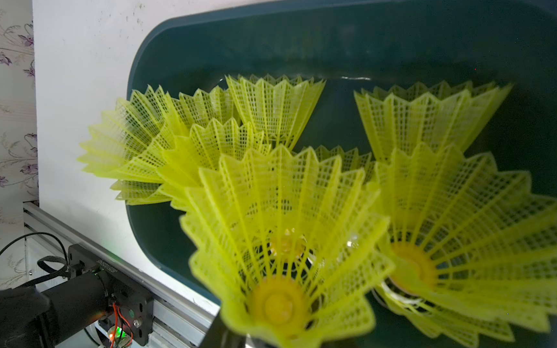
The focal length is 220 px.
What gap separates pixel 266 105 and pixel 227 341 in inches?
4.89

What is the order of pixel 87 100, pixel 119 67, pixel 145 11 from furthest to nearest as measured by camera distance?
pixel 87 100
pixel 119 67
pixel 145 11

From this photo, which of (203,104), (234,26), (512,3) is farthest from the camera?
(203,104)

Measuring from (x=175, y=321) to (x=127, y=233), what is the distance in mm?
121

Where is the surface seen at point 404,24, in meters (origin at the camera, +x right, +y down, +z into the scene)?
(0.057, -0.064, 0.099)

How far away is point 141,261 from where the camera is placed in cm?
27.8

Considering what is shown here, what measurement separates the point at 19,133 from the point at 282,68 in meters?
0.560

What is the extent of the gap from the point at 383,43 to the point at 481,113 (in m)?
0.057

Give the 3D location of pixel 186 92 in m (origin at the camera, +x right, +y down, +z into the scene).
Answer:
(-0.081, -0.067, 0.185)

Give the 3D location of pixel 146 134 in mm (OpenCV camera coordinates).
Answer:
(-97, -27, 155)

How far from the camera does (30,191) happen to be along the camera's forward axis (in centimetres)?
43.3

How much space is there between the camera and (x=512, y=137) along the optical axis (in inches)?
4.38

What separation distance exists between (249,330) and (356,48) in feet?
0.453

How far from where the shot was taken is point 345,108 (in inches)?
6.13

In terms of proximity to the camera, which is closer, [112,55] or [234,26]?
[234,26]

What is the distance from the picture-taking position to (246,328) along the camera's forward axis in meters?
0.065

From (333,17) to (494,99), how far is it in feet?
0.273

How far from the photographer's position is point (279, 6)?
4.13 inches

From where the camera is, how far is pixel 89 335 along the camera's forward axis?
33.9 centimetres

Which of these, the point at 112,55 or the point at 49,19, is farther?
the point at 49,19

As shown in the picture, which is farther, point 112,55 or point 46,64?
point 46,64

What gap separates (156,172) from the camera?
135 millimetres

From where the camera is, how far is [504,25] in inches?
3.32
